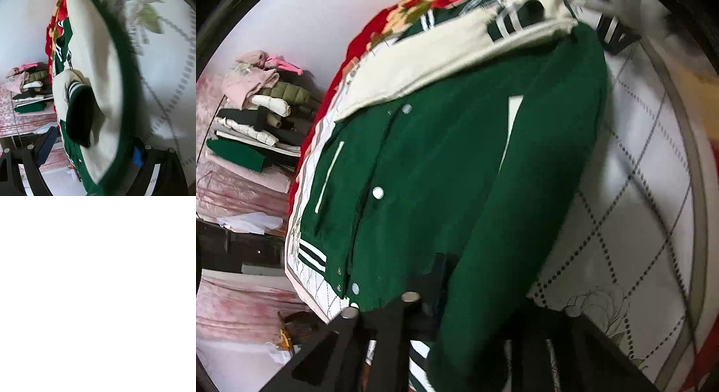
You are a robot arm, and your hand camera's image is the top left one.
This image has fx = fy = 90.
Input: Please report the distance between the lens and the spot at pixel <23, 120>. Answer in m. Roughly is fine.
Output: 1.56 m
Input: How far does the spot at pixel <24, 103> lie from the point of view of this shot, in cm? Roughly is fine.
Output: 147 cm
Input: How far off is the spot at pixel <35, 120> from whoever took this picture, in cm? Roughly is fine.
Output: 170 cm
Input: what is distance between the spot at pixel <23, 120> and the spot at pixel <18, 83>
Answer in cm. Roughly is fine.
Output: 87 cm
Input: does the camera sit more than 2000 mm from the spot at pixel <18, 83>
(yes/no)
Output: no
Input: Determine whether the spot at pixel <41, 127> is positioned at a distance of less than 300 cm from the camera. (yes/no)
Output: yes
